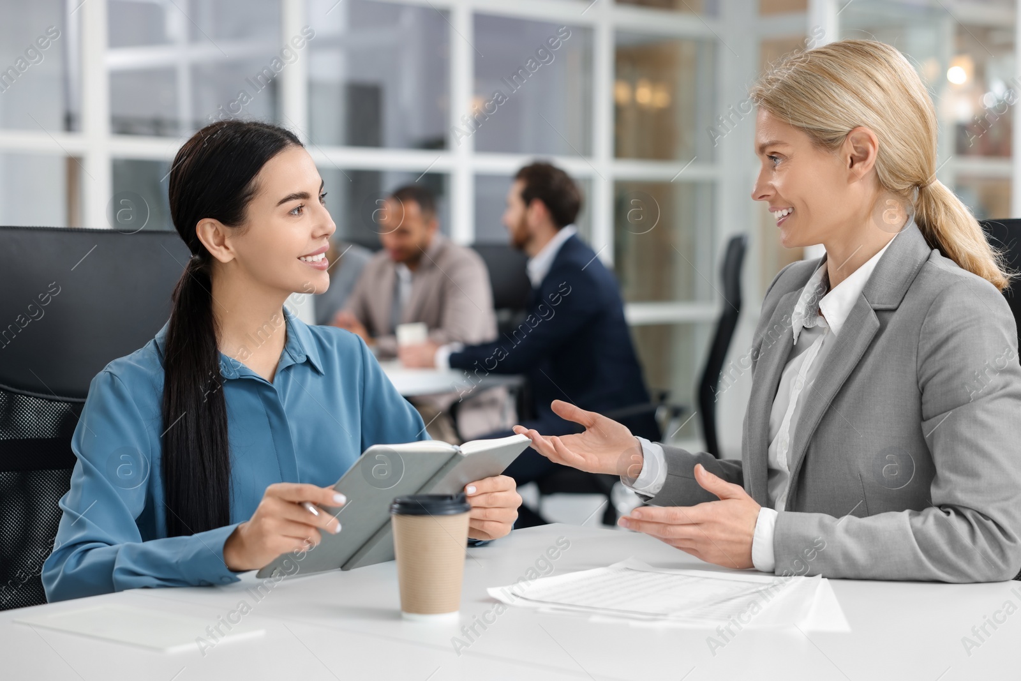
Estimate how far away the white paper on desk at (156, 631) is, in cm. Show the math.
Endpoints: (16, 620), (264, 633)
Physical size ≈ 26.5 cm
Apparent size = √((264 − 16)² + (633 − 620)²) = 248 px
Focal length ≈ 2680 px
Depth = focal length × physical size ÷ apparent size = 2680 × 26.5 ÷ 248 = 286.4 cm
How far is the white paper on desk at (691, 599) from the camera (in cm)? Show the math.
Endpoints: (487, 588), (848, 624)
Physical size ≈ 39.8 cm
Apparent size = √((848 − 487)² + (624 − 588)²) = 363 px
Depth = focal length × physical size ÷ apparent size = 2680 × 39.8 ÷ 363 = 293.8 cm
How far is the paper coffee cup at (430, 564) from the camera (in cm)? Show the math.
Endpoints: (430, 494), (432, 619)
Physical size ≈ 13.3 cm
Apparent size = √((432 − 430)² + (619 − 494)²) = 125 px
Depth = focal length × physical size ÷ apparent size = 2680 × 13.3 ÷ 125 = 285.2 cm
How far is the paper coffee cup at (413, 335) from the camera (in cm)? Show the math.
Endpoints: (395, 333), (428, 333)
Physical size ≈ 8.2 cm
Apparent size = 428 − 395 = 33 px
Depth = focal length × physical size ÷ apparent size = 2680 × 8.2 ÷ 33 = 665.9 cm
